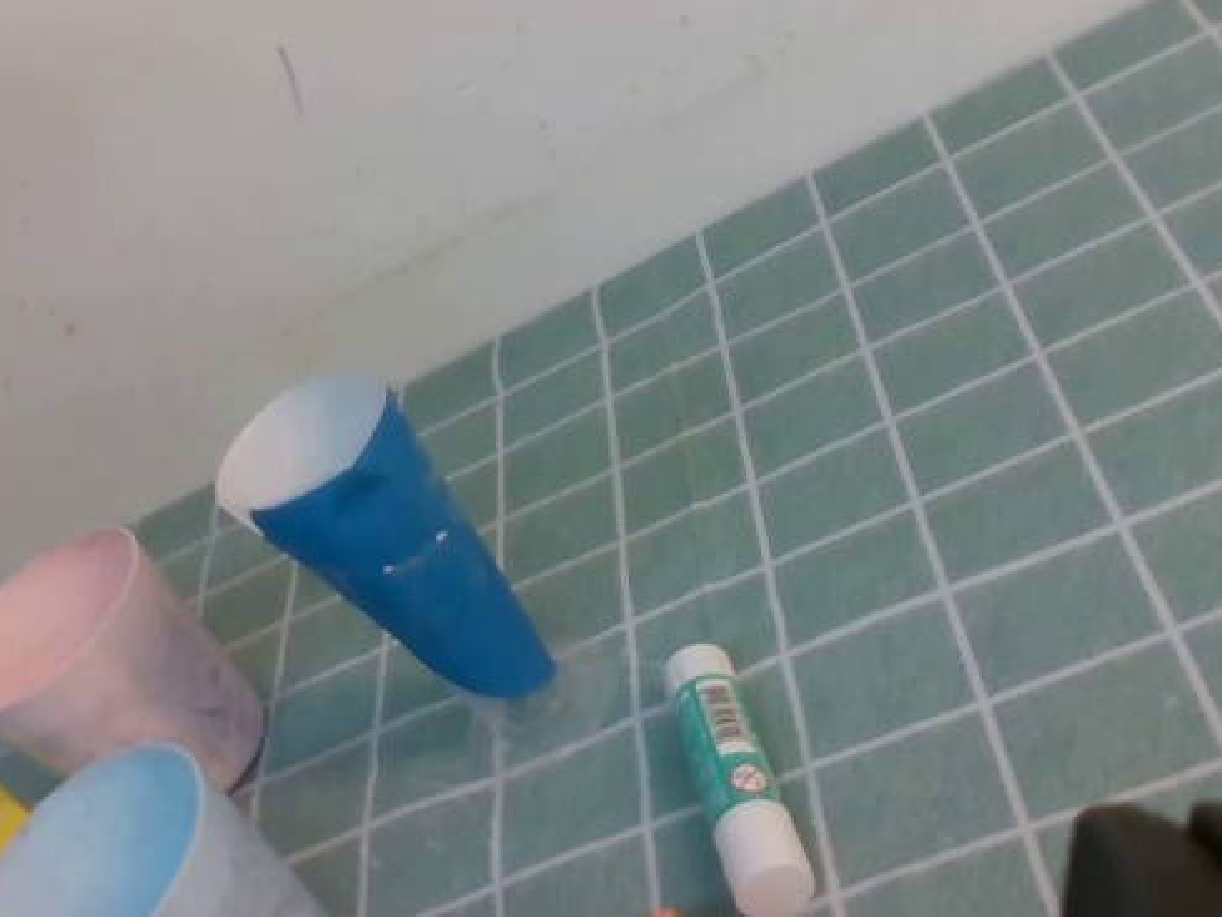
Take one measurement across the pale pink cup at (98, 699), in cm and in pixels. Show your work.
True size ≈ 5.8 cm
Endpoints: (31, 752), (196, 622)
Size in pixels = sqrt((196 - 31)^2 + (752 - 622)^2) = 210 px
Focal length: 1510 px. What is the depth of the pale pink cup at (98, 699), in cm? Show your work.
Depth = focal length * true size / size in pixels = 1510 * 5.8 / 210 = 41.7 cm
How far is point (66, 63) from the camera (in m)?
0.487
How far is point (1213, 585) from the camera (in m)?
0.339
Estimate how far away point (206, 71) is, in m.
0.492
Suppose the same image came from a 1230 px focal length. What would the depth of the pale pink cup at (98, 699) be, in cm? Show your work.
Depth = focal length * true size / size in pixels = 1230 * 5.8 / 210 = 34.0 cm
